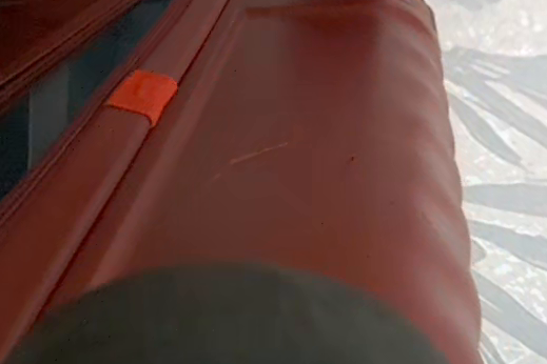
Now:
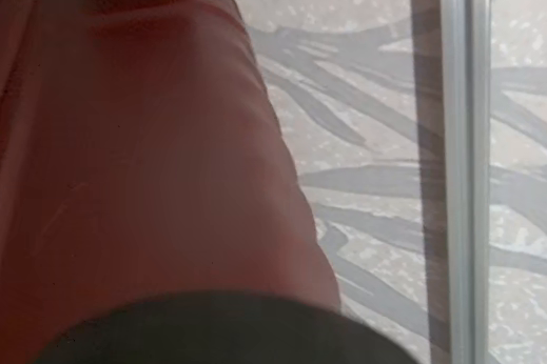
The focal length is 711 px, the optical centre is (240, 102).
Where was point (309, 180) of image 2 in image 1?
[463, 191]
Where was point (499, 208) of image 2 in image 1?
out of view
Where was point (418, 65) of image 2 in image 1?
out of view
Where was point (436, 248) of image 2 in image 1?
out of view
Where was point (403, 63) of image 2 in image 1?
out of view
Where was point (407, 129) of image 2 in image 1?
out of view
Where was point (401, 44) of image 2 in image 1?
out of view
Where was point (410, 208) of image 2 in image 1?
out of view
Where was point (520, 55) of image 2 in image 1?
out of view
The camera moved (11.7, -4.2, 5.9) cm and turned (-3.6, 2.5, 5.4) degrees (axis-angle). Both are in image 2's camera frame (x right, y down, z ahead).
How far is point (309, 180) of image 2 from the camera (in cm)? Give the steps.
In image 1: (463, 191)
Lens distortion: small, but non-square pixels can throw off triangulation
Estimated depth ≈ 60.4 cm
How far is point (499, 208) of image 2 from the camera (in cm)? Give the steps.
In image 1: out of view, so can't triangulate
Estimated depth ≈ 55.6 cm
